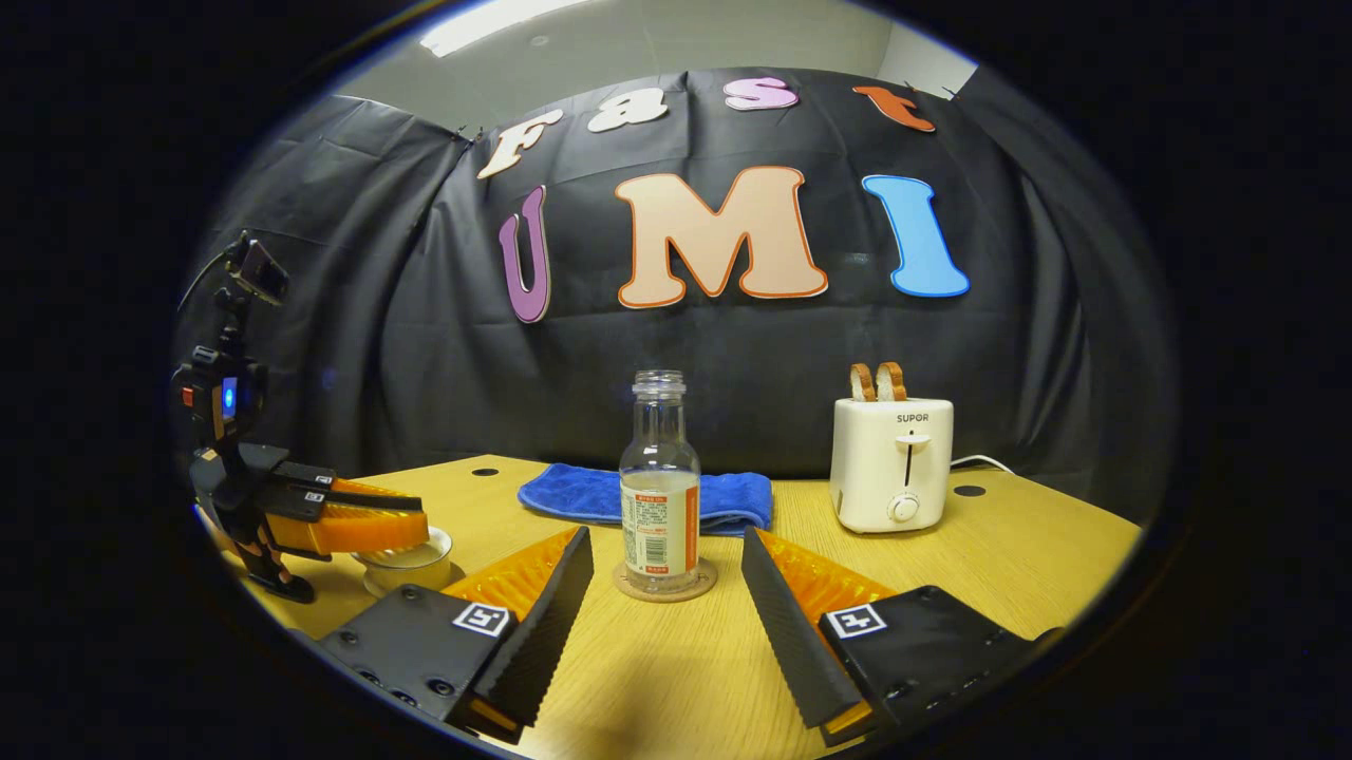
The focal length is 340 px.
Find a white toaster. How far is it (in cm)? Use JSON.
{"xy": [894, 434], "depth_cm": 28.5}
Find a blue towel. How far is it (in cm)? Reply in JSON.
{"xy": [575, 492], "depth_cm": 43.2}
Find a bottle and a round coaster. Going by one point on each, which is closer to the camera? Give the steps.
Bottle: pixel (659, 462), depth ≈ 23.1 cm
Round coaster: pixel (706, 568), depth ≈ 27.7 cm
Depths: 23.1 < 27.7
Answer: bottle
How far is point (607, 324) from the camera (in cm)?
61.0
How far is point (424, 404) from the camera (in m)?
0.726
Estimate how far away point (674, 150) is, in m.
0.558
